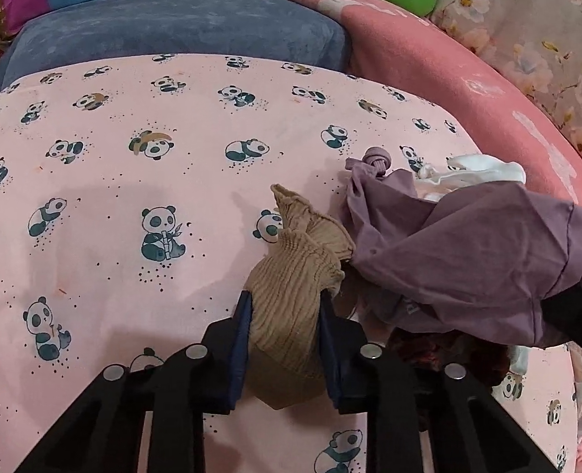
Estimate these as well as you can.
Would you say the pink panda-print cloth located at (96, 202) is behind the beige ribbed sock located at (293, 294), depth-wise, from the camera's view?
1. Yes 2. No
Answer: 1.
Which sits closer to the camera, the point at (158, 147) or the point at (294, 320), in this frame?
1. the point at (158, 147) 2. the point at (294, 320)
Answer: 2.
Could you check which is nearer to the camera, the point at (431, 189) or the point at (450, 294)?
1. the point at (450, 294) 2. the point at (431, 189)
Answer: 1.
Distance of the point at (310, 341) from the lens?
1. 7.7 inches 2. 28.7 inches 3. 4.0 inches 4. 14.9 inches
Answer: 3.
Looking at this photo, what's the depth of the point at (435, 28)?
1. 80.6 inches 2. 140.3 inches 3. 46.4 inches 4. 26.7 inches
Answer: 4.
